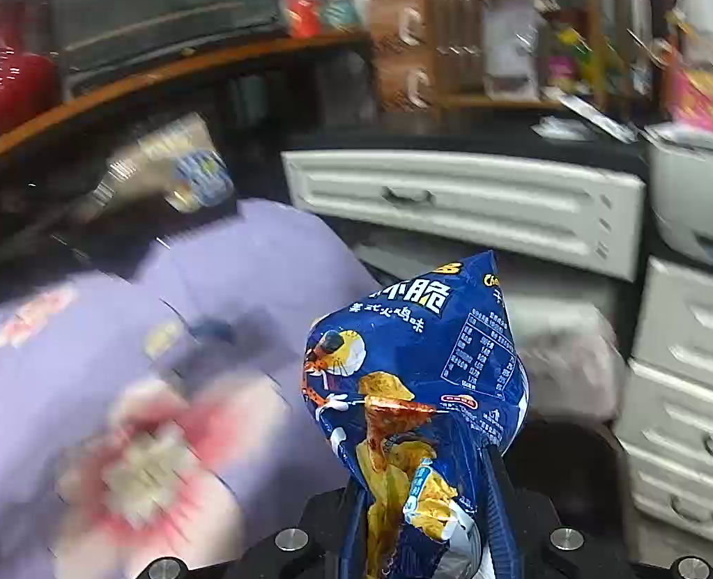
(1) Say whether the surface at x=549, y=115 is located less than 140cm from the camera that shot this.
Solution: Yes
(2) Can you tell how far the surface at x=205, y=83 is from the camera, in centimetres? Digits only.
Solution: 98.6
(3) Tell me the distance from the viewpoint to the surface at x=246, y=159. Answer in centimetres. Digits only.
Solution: 164.3
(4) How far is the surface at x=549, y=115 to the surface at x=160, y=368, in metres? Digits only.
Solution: 0.754
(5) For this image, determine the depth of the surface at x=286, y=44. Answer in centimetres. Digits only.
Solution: 92.2
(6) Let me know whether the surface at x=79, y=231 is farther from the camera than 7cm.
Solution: Yes
